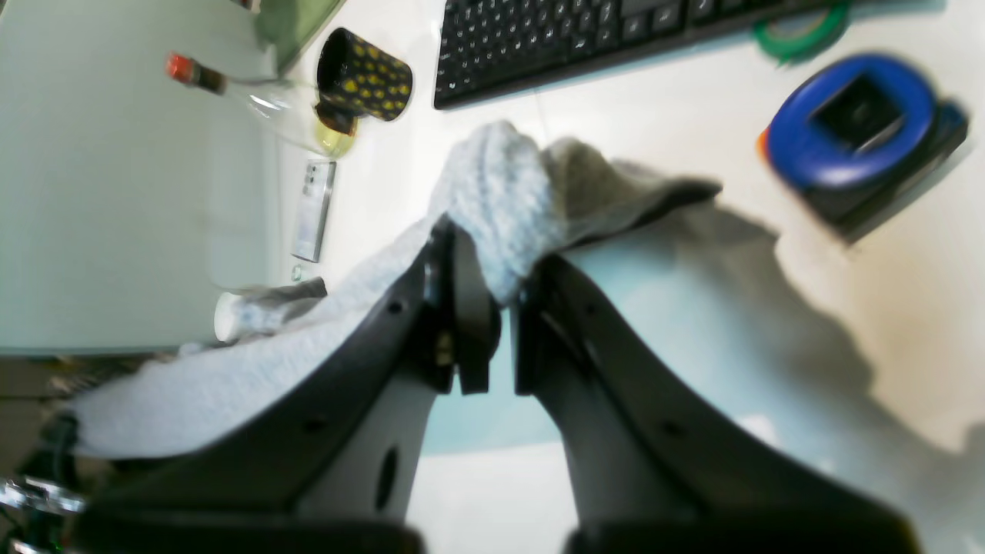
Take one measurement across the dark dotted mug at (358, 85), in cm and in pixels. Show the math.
Physical span: about 8.6 cm
Opposite edges: (344, 111), (379, 50)
Span in the image = sqrt((379 - 344)^2 + (111 - 50)^2) = 70 px
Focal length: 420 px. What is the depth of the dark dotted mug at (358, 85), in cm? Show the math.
Depth = focal length * physical span / span in the image = 420 * 8.6 / 70 = 51.6 cm
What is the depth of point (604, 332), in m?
0.077
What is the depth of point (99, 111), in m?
0.590
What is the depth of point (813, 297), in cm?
26.1
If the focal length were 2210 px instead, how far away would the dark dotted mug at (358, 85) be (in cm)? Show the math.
Depth = focal length * physical span / span in the image = 2210 * 8.6 / 70 = 271.5 cm
